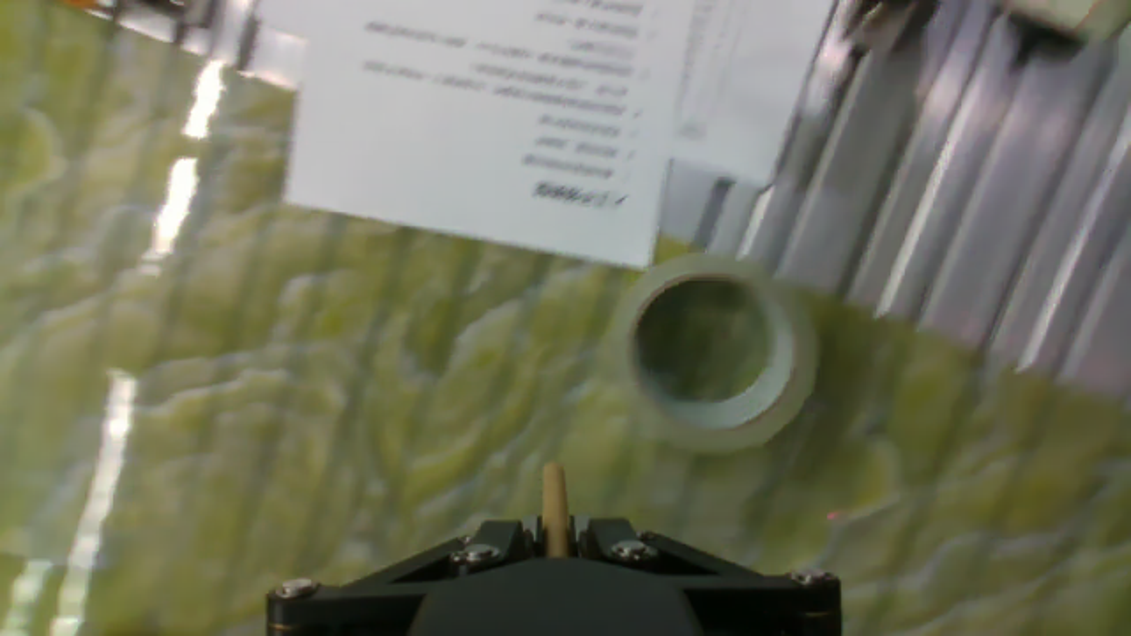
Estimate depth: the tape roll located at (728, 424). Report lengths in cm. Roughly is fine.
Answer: 40
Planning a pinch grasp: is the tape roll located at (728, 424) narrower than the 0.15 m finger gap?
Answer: Yes.
